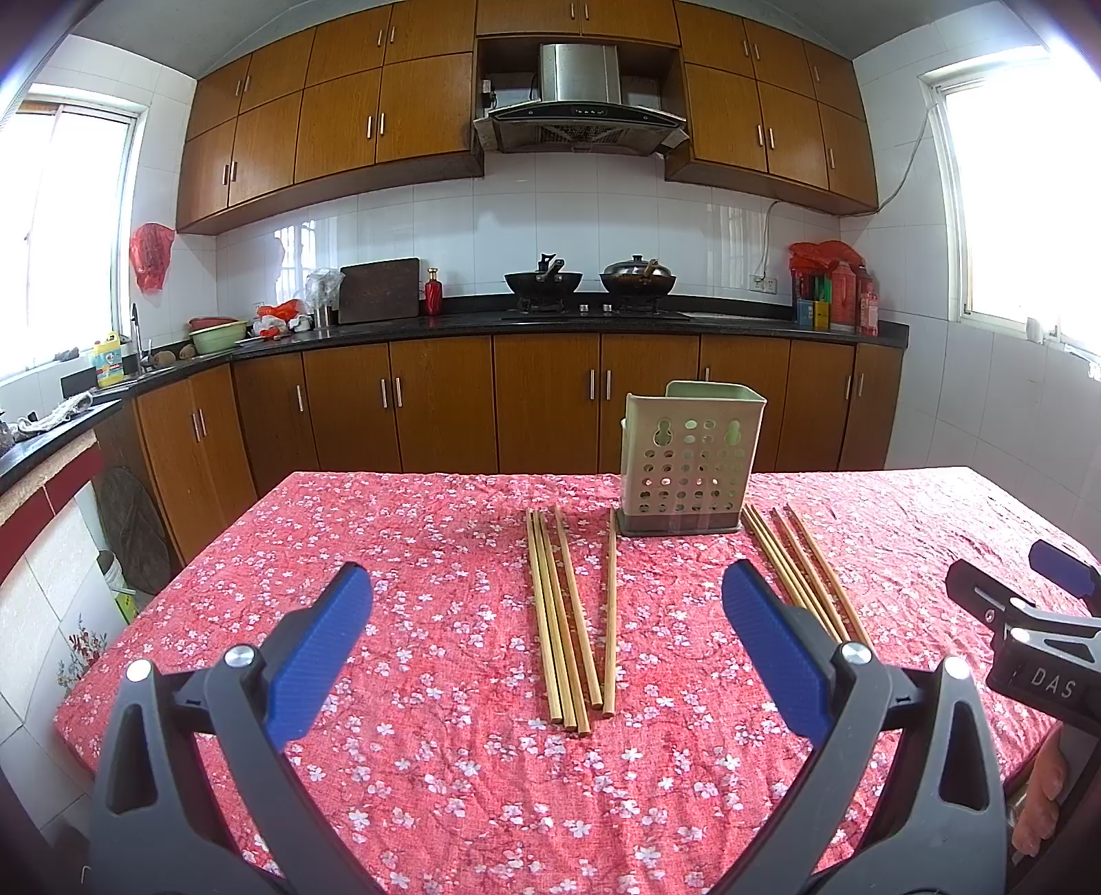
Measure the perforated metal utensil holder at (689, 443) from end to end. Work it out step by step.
Physical size ≈ 15.5 cm
Endpoints: (687, 534), (696, 381)
Size in the image = √((696 − 687)² + (534 − 381)²) = 153 px
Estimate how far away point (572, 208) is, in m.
1.768
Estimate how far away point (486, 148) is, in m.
1.588
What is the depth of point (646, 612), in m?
0.304
